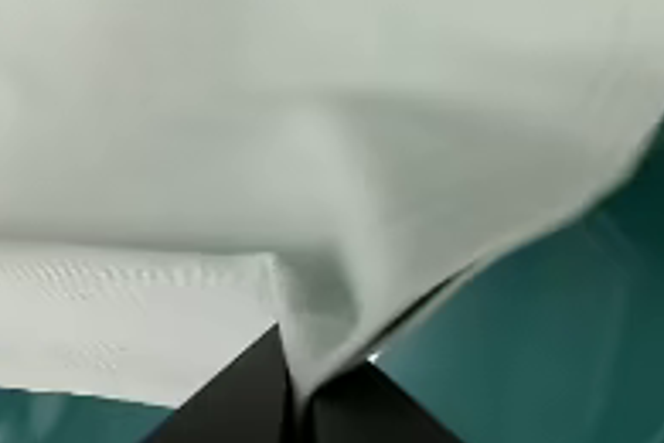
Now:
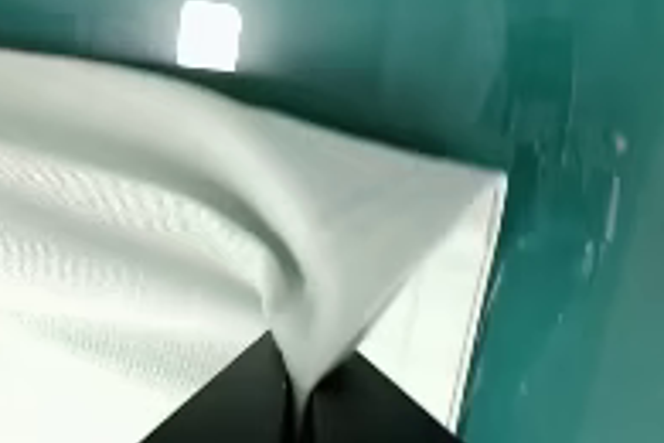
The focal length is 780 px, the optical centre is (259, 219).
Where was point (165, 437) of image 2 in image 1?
on the gripper
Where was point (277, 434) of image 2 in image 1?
on the gripper
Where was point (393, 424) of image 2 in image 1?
on the gripper
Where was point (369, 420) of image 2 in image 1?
on the gripper
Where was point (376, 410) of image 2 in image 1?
on the gripper
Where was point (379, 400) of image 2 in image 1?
on the gripper
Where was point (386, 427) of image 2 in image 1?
on the gripper
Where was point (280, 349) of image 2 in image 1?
on the gripper
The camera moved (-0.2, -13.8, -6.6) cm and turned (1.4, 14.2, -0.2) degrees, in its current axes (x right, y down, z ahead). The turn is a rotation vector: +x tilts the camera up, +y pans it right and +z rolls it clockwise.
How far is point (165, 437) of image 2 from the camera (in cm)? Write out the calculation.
In image 1: it moves with the camera, so can't triangulate
Estimated depth ≈ 11.2 cm
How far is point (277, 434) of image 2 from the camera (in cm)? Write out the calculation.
In image 1: it moves with the camera, so can't triangulate
Estimated depth ≈ 11.4 cm
